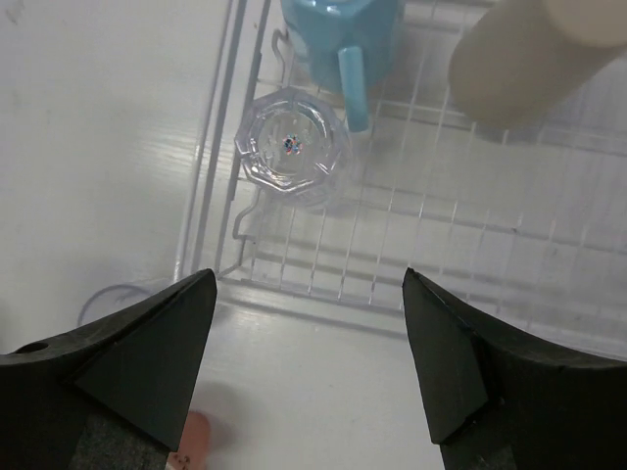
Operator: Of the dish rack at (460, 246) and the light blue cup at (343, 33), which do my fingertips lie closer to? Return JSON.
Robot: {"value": "light blue cup"}
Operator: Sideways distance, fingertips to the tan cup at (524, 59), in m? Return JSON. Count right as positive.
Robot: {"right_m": 0.118}
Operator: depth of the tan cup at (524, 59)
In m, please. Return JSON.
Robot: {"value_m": 0.213}
